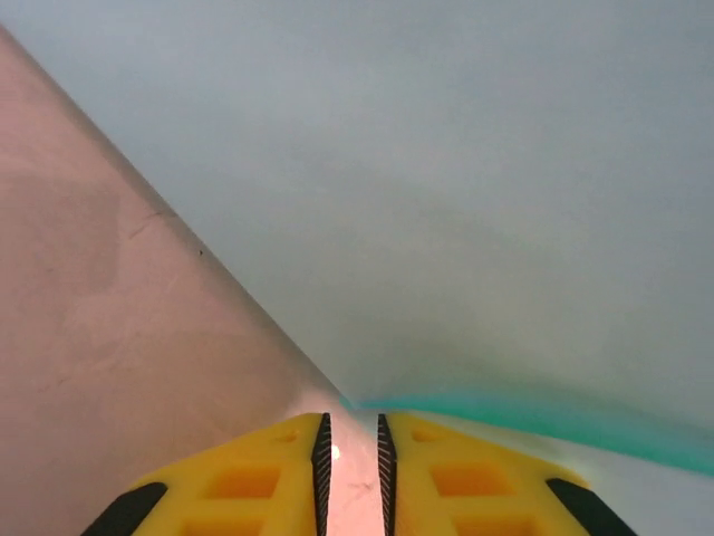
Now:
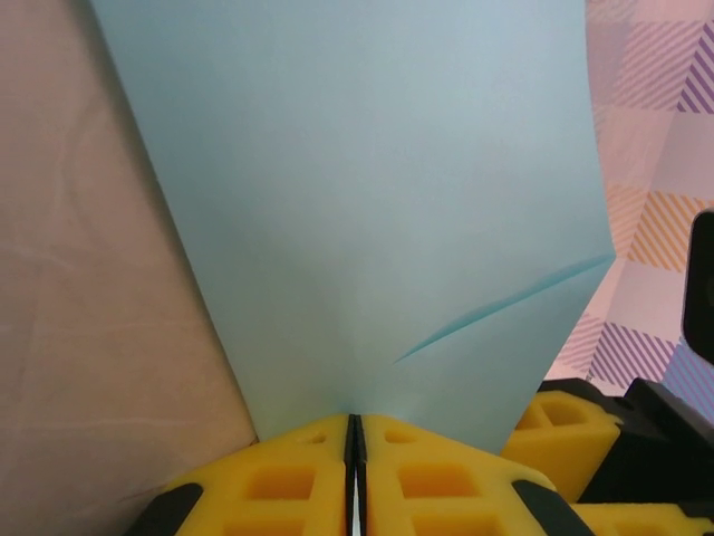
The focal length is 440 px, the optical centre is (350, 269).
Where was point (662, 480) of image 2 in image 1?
out of view
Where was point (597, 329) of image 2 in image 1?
out of view
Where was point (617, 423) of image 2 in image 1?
out of view
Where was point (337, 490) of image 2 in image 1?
on the gripper
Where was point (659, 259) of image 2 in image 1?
out of view
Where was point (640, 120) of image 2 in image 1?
out of view
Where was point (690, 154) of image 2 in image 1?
out of view
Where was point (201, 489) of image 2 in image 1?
on the gripper
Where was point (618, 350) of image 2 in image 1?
out of view
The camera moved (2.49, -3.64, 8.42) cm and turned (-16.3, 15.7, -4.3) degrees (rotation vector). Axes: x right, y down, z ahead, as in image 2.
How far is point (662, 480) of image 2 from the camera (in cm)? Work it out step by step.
Same point in image 1: out of view, so can't triangulate
Depth ≈ 12.2 cm
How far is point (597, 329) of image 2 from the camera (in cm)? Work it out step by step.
Same point in image 1: out of view, so can't triangulate
Depth ≈ 53.8 cm
